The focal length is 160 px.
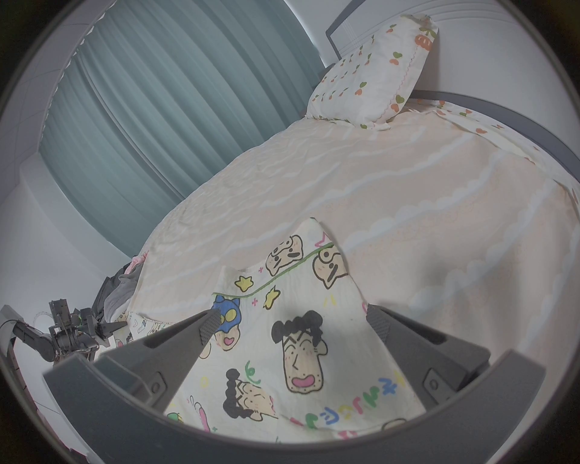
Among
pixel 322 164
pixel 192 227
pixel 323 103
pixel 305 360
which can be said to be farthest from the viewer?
pixel 323 103

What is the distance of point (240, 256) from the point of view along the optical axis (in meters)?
0.219

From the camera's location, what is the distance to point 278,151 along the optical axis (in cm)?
52.4

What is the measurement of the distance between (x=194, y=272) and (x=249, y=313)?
7.52 inches

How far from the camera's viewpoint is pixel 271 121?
3.533 feet

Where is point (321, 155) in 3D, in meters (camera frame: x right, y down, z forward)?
(0.068, -0.163, 0.309)

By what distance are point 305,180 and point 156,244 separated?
2.774 feet

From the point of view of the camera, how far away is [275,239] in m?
0.203

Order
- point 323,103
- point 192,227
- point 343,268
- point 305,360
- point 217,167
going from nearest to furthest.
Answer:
1. point 305,360
2. point 343,268
3. point 192,227
4. point 323,103
5. point 217,167

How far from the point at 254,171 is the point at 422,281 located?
1.719 ft

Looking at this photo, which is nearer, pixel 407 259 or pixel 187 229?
pixel 407 259

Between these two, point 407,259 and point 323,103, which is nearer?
point 407,259

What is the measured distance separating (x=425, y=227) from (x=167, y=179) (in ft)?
5.737

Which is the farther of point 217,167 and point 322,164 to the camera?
point 217,167

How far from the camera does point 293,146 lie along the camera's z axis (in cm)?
47.1

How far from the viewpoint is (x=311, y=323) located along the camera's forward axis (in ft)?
0.350

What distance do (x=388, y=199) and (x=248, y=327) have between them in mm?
194

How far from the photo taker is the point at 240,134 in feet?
3.617

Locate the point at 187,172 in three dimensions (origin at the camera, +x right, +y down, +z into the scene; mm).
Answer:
(-931, -542, 1211)

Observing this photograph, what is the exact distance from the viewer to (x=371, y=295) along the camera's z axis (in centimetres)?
10.3

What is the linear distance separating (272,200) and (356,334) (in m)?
0.248

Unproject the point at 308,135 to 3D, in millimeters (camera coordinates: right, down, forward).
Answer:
(65, -336, 486)

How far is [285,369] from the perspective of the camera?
9.0 cm
